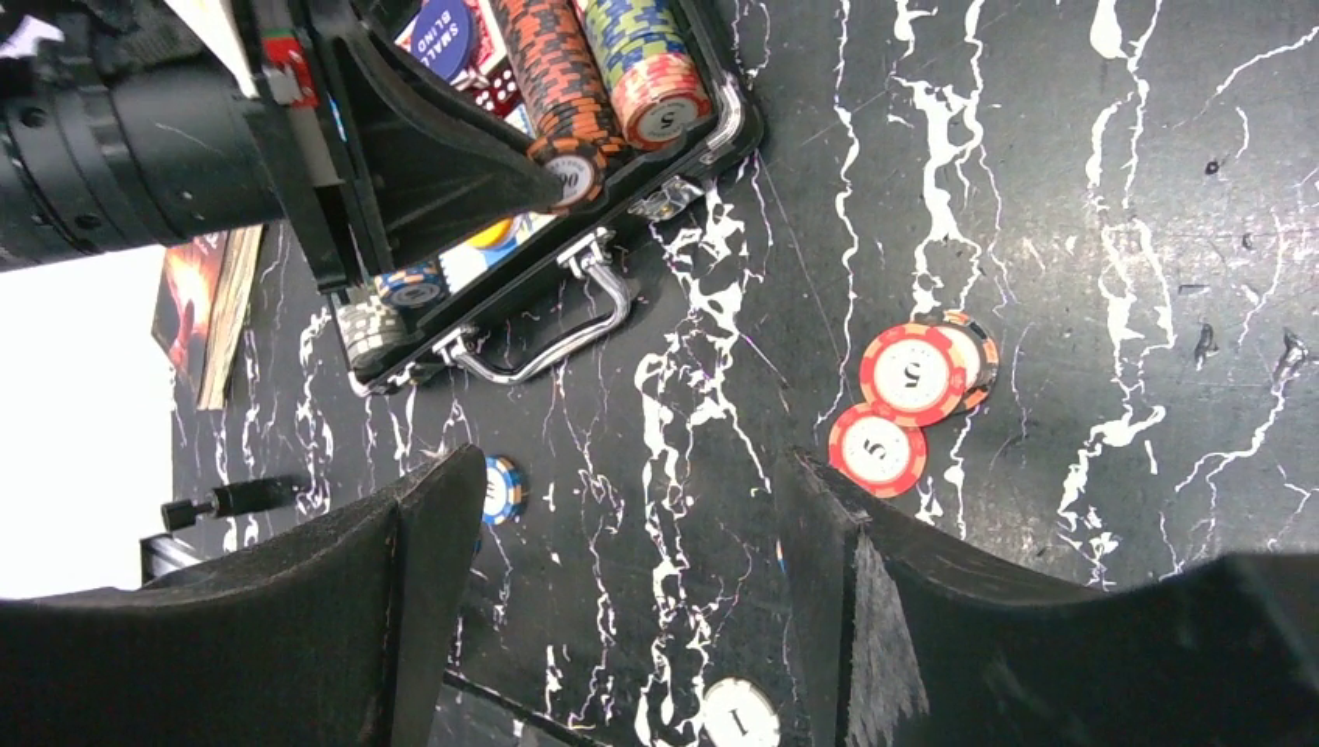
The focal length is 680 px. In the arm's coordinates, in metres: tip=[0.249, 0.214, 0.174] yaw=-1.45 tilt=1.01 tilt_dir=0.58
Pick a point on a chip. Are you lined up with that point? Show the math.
Chip: at (913, 366)
Spot straight below the gripper: (859, 417)
Offset right in the picture: about 0.024 m
Offset up in the picture: about 0.020 m
Picture right, in the arm's axes = (cos(yaw), sin(yaw)) = (cos(-1.45), sin(-1.45)) = (0.121, -0.993)
Picture up, in the arm's axes = (-sin(yaw), cos(yaw)) = (0.993, 0.121)
Move = offset right * picture right + offset up * picture up = 0.024 * (0.121, -0.993) + 0.020 * (0.993, 0.121) = (0.023, -0.021) m
Target = tip + move = (0.249, 0.214) + (0.023, -0.021) = (0.272, 0.193) m
Distance to move = sqrt(0.023^2 + (-0.021)^2) = 0.031 m
Lined up (within 0.02 m)? 0.031 >= 0.02, so no
